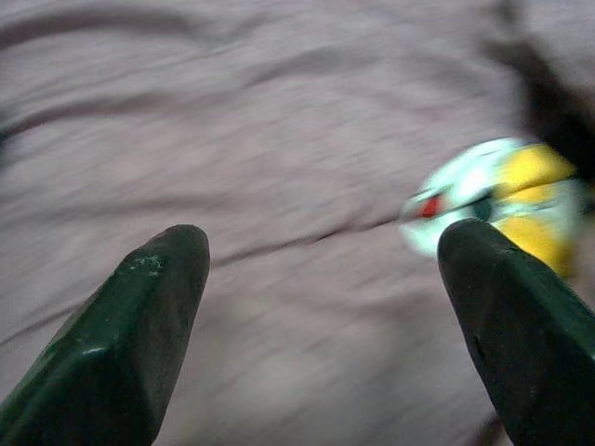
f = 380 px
Q: is the purple cloth seen at column 279, row 185 nearer to camera compared to the spot at pixel column 389, row 306
Write 1 for yes and 0 for no.
A: 0
Q: depth of the spot at pixel column 370, row 291
A: 5.6 in
Q: What's the depth to the spot at pixel column 239, row 208?
A: 6.3 in
Q: i need the depth for the spot at pixel column 227, row 172
A: 6.7 in
Q: Is the spot at pixel column 286, row 294 more in the foreground than the spot at pixel column 348, row 38? Write 1 for yes and 0 for no.
A: 1
Q: Depth to the spot at pixel column 366, row 123, please.
A: 7.2 in
Q: distance the purple cloth seen at column 279, row 185 and the spot at pixel column 348, row 38
A: 4.1 in
